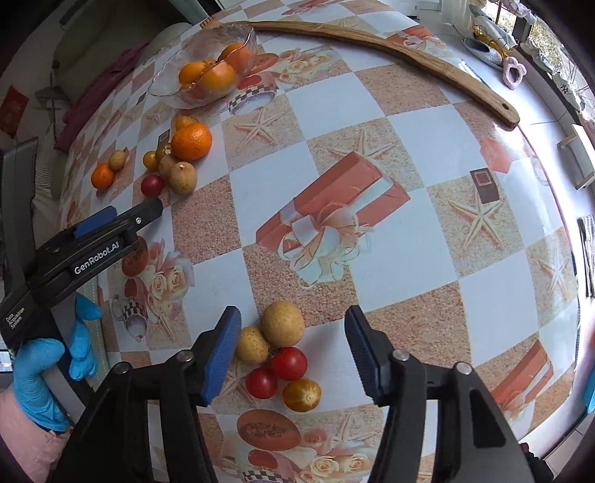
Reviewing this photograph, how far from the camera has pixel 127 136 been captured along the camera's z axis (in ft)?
0.800

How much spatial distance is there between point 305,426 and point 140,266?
0.204 metres

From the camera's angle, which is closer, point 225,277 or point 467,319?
point 467,319

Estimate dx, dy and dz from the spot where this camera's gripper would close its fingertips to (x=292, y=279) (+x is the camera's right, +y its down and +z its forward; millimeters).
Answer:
(0, -20, 17)

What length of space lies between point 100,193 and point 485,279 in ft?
1.461

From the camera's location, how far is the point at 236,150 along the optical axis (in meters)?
0.174

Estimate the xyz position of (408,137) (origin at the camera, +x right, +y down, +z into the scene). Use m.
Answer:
(0.084, -0.084, 0.134)

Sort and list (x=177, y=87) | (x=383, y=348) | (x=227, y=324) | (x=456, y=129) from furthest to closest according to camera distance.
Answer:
(x=177, y=87), (x=456, y=129), (x=227, y=324), (x=383, y=348)

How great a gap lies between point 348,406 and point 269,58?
0.329 metres

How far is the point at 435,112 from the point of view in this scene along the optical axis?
0.128 meters

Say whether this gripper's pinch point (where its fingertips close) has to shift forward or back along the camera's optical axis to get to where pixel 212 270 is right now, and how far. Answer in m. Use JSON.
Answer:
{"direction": "forward", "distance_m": 0.035}

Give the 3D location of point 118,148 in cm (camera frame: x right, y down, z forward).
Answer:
(-26.7, -16.3, 24.8)

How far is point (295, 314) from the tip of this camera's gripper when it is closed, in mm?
3

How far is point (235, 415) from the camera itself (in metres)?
0.145

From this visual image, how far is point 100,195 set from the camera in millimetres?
245

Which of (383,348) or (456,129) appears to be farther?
(456,129)

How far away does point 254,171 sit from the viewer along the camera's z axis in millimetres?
165

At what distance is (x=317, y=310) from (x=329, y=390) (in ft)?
0.182

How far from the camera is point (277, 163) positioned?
161 mm

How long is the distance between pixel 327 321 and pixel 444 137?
0.158 m

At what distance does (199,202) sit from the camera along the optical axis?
0.178 m

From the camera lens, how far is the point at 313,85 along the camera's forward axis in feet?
0.532

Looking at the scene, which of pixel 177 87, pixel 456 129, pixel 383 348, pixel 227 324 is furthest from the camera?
pixel 177 87

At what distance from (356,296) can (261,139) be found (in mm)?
138

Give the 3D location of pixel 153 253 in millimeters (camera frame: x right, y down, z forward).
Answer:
(-130, 0, 187)

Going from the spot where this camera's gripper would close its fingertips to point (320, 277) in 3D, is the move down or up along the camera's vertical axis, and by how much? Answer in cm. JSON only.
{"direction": "up", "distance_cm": 2.2}

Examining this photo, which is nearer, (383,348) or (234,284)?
(383,348)
